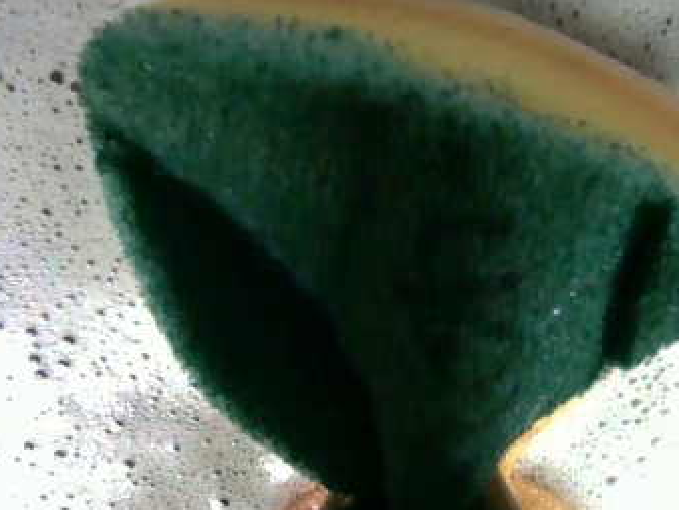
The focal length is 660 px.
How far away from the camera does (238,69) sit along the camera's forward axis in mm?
69

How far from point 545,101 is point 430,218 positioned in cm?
1.6

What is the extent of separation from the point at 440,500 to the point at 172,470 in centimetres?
5.1

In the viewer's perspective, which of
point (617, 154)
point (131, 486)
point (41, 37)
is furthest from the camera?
point (131, 486)

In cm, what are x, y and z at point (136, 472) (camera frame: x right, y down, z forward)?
(-3.1, 3.3, 10.6)

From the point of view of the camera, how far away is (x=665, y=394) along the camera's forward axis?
0.293 ft

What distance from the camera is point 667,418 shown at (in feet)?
0.298

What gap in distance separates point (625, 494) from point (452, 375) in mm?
50

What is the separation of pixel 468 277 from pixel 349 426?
0.078 ft

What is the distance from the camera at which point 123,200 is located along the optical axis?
8.2cm

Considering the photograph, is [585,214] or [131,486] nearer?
[585,214]

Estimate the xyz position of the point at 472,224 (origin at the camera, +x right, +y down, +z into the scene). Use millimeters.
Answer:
(13, -3, 64)

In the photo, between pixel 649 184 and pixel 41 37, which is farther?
pixel 41 37

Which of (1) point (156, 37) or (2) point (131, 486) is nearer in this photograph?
(1) point (156, 37)

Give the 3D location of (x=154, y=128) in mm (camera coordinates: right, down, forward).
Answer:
(-20, -14, 75)

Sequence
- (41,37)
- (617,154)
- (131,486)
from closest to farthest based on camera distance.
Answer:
(617,154) → (41,37) → (131,486)

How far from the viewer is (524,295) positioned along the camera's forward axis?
65mm

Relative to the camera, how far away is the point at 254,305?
81 millimetres

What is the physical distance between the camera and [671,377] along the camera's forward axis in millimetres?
88

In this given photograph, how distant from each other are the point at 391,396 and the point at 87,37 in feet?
0.185

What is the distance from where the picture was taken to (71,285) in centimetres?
9.5

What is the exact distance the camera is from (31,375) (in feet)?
0.331
